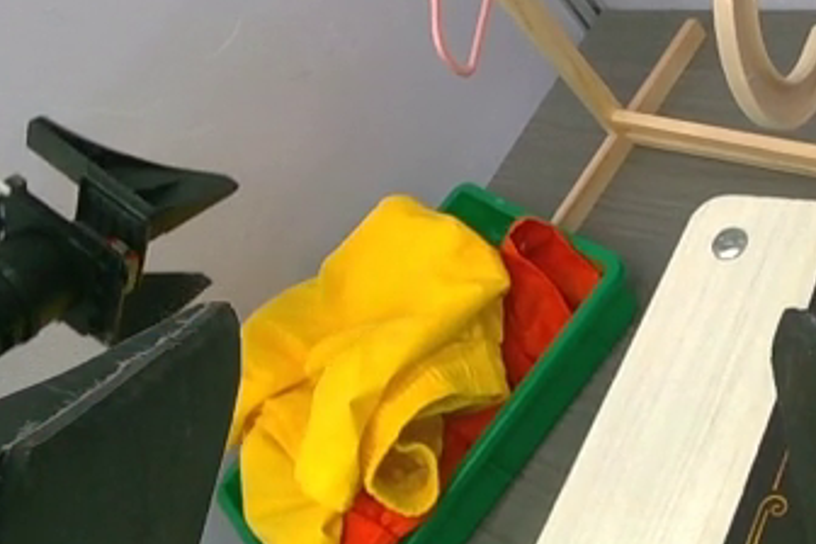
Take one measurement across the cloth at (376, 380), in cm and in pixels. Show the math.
Real size ≈ 26.8 cm
Opposite edges: (243, 498), (504, 269)
Size in pixels = √((504 - 243)² + (498 - 269)²) = 347 px
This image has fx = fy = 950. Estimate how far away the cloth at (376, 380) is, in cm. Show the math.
Distance from the camera = focal length · real size / size in pixels = 950 · 26.8 / 347 = 73.4 cm
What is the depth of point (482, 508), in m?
0.739
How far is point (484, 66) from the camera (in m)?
1.015
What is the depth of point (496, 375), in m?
0.738
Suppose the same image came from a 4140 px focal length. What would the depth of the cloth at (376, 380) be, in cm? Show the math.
Distance from the camera = focal length · real size / size in pixels = 4140 · 26.8 / 347 = 319.7 cm
